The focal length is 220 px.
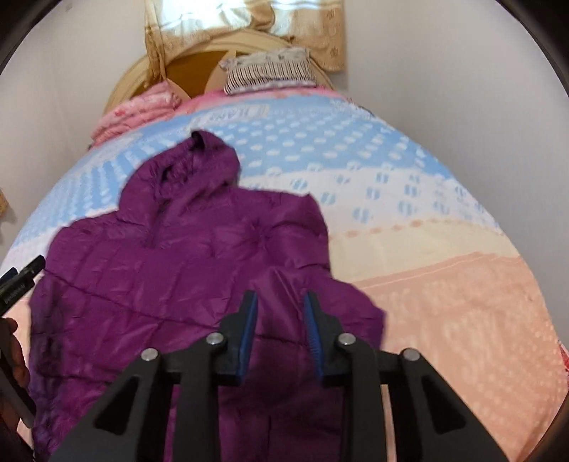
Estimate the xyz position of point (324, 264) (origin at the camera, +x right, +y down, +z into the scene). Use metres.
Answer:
(0.041, 0.020, 0.192)

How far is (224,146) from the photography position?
1.250 ft

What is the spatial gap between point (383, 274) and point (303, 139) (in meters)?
0.364

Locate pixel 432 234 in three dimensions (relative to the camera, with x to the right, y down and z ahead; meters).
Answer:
(0.201, -0.010, 0.234)

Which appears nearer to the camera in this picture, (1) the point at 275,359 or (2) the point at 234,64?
(1) the point at 275,359

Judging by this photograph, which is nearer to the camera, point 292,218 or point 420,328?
point 420,328

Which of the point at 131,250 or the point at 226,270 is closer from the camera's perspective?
the point at 226,270

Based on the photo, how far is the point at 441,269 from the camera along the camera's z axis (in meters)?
0.199

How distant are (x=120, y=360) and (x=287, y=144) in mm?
467

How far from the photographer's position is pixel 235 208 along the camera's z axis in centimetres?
26.4

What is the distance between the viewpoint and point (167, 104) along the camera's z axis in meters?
0.943

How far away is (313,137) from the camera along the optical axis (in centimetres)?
45.7

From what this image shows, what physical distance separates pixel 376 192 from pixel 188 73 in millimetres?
1557

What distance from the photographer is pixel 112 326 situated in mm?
154

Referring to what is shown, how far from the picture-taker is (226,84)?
3.335 ft

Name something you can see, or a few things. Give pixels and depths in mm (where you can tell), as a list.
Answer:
- patterned pillow (270, 71): 998 mm
- wooden headboard (200, 49)
- folded pink blanket (139, 110): 868 mm
- quilt (408, 198): 284 mm
- purple hooded puffer jacket (170, 256): 214 mm

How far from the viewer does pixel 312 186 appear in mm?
321

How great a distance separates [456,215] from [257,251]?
307 mm
